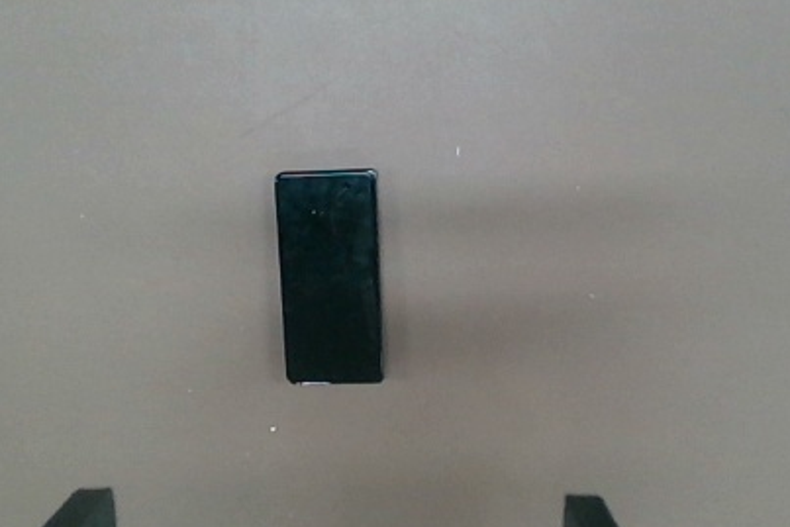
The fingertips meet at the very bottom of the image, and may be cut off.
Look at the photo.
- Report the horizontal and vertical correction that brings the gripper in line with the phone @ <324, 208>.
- 4cm to the left, 4cm up.
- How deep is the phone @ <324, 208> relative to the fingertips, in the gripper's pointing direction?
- 38cm.
